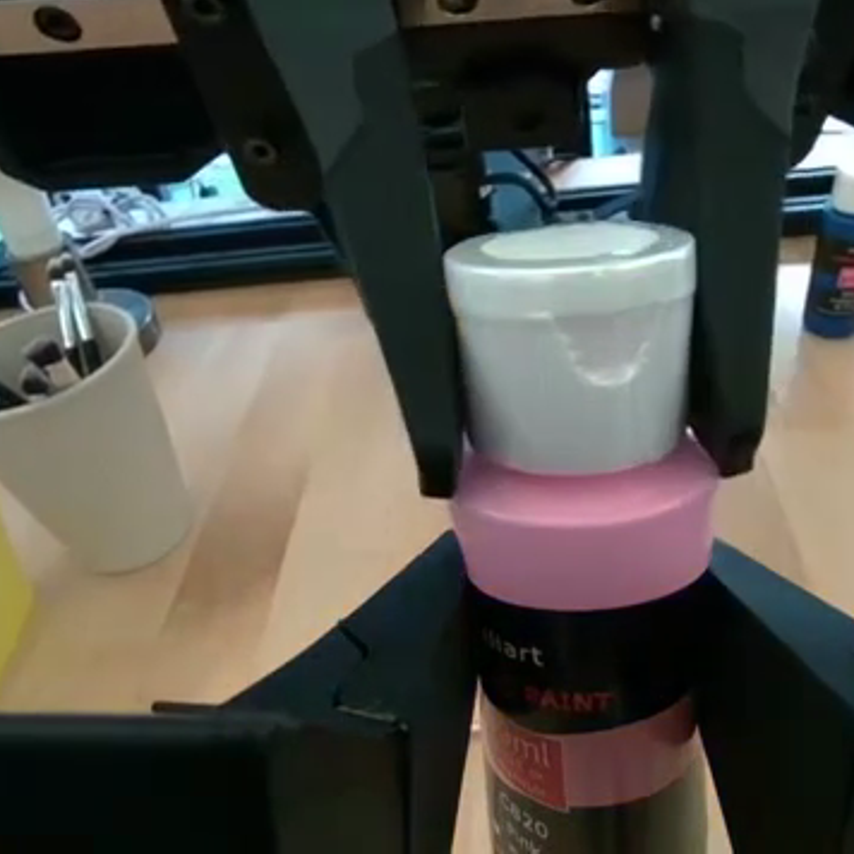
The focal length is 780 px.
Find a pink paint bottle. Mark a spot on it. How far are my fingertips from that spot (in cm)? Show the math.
Where the fingertips would meet: pixel (575, 565), depth ≈ 11.0 cm
Pink paint bottle: pixel (584, 495), depth ≈ 7.9 cm
Ahead = object depth − fingertip depth = 7.9 − 11.0 = -3.1 cm
Right of the fingertips ≈ -0.2 cm
Down from the fingertips ≈ -1.2 cm
Total distance = √(ahead² + right² + down²) = √((-3.1)² + (-0.2)² + (-1.2)²) = 3.3 cm
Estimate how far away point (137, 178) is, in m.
0.140
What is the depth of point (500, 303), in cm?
7.5
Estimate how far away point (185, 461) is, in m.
0.428
